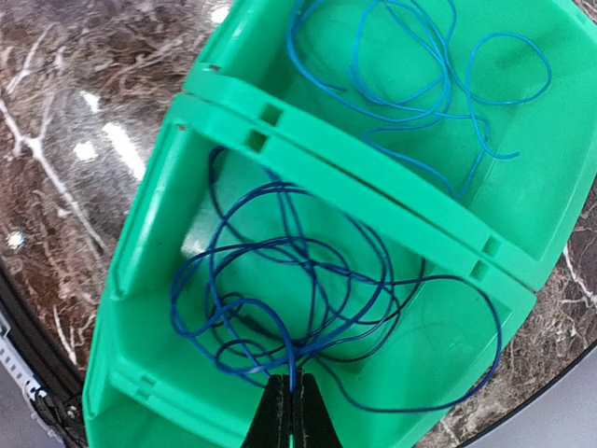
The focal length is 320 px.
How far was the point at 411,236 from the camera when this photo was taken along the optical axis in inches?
3.88

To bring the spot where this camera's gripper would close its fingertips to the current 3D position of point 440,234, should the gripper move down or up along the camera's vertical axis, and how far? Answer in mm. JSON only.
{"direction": "up", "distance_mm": 49}

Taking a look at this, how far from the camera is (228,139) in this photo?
0.319 ft

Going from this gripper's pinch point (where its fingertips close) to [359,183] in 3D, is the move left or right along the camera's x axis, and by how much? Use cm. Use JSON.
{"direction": "right", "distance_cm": 2.1}

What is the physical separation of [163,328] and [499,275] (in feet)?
0.505

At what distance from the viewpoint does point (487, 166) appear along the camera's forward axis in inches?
6.42

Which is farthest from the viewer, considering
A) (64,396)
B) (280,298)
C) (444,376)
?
(64,396)

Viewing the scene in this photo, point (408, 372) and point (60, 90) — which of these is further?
point (60, 90)

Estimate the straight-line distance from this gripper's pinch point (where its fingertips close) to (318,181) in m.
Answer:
0.066

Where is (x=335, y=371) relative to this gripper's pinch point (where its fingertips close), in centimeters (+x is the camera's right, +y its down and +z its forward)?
(2.9, 4.2, 9.6)

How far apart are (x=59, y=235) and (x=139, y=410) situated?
0.494 feet

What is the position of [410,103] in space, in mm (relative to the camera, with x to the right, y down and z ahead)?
(68, -68, 162)

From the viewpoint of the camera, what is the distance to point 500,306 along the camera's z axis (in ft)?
0.344

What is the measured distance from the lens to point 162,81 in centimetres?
17.2

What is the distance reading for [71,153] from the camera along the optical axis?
0.185 metres

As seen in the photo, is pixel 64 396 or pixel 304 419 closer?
pixel 304 419

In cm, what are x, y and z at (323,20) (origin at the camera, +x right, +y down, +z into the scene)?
(1.9, -11.6, 15.6)

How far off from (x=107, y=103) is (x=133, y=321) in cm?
13.9

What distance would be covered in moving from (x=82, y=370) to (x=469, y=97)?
35.0cm

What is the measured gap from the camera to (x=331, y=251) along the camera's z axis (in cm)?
18.1

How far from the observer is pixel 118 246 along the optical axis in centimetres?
15.7

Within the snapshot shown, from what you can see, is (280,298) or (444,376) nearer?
(444,376)

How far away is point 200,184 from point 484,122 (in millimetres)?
169

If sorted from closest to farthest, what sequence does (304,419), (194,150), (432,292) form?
(304,419) < (194,150) < (432,292)

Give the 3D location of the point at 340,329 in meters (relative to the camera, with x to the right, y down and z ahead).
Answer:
(0.027, 0.056, 0.162)

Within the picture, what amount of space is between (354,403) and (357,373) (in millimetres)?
33

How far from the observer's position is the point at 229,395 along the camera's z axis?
0.132 m
